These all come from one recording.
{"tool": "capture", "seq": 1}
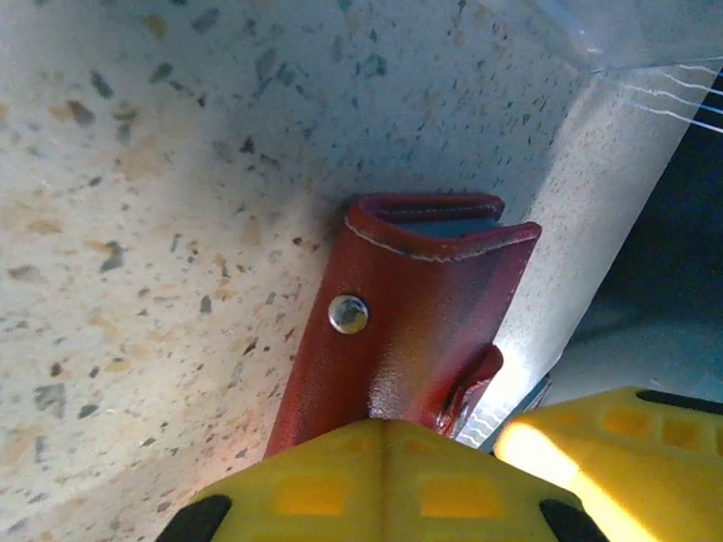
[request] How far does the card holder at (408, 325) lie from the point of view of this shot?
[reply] 8.3 cm
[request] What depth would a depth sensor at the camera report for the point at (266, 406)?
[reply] 9.5 cm
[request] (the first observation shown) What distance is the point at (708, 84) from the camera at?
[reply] 46.9 cm
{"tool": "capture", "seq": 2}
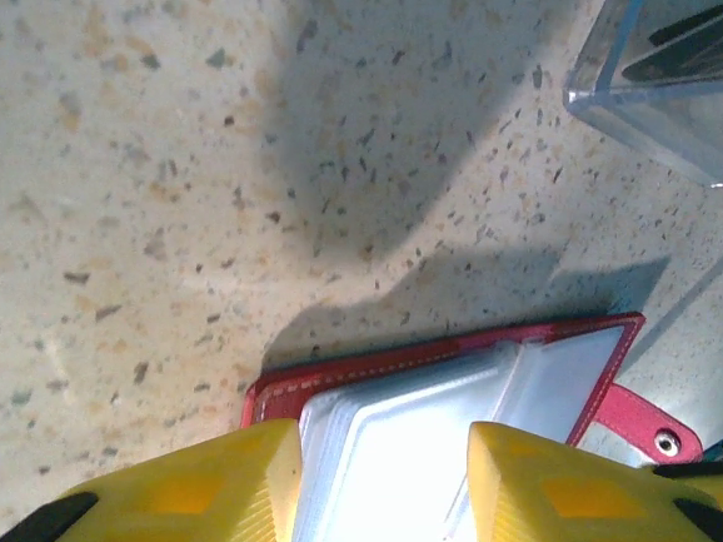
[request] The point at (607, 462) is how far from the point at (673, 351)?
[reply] 22.9 cm
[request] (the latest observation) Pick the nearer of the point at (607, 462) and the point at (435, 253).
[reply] the point at (607, 462)
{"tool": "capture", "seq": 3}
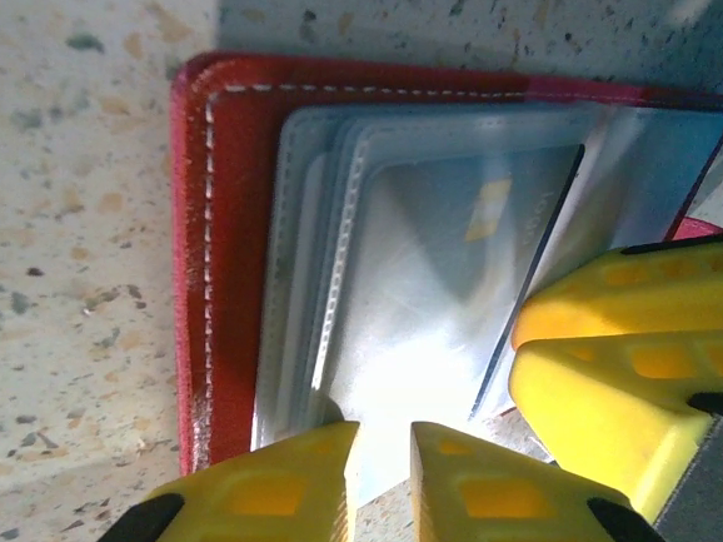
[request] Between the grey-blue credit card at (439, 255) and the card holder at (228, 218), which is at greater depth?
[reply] the grey-blue credit card
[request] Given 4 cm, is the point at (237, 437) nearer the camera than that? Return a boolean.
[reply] false
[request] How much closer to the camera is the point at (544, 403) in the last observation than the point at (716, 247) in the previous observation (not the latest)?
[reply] 10.8 cm
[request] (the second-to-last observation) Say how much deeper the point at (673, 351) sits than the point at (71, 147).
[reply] 19.3 cm
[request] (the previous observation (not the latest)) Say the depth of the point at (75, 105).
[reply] 6.2 cm
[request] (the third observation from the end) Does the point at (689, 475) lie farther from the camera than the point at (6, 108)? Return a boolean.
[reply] true
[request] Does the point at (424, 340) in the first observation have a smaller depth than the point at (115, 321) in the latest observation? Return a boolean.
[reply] false
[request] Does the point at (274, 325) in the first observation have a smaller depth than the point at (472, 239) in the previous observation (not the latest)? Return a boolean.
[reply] true
